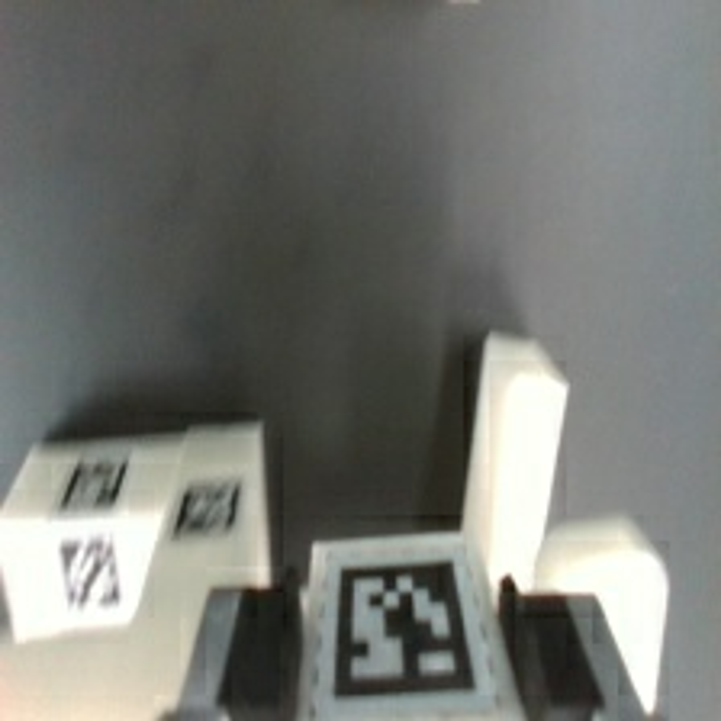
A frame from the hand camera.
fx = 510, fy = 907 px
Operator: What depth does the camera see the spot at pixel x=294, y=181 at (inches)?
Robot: The depth is 7.8 in.
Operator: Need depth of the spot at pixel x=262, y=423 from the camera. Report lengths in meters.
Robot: I'd say 0.217 m.
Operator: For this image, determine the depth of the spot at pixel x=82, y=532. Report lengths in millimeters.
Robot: 184 mm or so.
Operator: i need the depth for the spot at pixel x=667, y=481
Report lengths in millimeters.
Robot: Somewhere near 243 mm.
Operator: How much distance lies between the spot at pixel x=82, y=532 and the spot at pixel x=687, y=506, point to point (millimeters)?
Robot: I get 266 mm.
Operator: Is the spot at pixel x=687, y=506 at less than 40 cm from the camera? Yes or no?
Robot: Yes
